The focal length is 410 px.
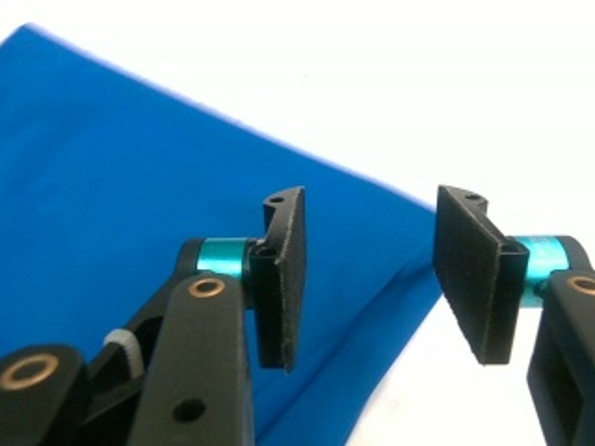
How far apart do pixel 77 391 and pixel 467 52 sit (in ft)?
0.918

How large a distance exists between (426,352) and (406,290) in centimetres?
2.5

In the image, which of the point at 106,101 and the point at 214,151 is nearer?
the point at 214,151

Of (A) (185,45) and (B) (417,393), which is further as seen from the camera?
(A) (185,45)

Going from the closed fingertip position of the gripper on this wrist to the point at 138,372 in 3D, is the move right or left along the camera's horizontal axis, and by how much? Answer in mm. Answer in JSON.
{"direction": "left", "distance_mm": 45}

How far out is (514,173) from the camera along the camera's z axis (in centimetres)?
19.7

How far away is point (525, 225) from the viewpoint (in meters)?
0.179

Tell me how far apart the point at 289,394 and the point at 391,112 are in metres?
0.164

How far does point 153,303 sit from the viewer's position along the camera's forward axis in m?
0.079

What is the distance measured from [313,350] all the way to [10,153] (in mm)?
221

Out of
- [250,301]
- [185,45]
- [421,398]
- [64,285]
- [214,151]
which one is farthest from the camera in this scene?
[185,45]

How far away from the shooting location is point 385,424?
0.468 feet

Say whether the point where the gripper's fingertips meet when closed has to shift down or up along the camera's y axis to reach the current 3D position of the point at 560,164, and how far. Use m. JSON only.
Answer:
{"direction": "up", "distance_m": 0.036}

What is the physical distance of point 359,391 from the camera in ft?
0.477

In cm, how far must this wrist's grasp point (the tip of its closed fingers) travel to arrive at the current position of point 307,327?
6.4

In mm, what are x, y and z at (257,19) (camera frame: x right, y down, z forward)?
(-30, -156, 312)

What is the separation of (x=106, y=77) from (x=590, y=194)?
0.299 meters

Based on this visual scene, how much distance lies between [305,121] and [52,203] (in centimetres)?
14.4

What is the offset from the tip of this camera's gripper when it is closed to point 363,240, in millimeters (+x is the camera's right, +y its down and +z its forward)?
(12, 2, 71)

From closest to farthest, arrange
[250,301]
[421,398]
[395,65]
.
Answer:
[250,301], [421,398], [395,65]

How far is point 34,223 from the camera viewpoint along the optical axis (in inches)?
8.57

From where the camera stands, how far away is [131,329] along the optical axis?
0.073 m

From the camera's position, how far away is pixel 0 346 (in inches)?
7.13

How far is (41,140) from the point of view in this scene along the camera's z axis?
0.255 meters

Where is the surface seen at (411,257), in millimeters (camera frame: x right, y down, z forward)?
(50, 15, 173)

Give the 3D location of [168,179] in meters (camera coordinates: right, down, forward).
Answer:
(-0.069, -0.023, 0.223)

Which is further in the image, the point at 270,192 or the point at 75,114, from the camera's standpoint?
the point at 75,114
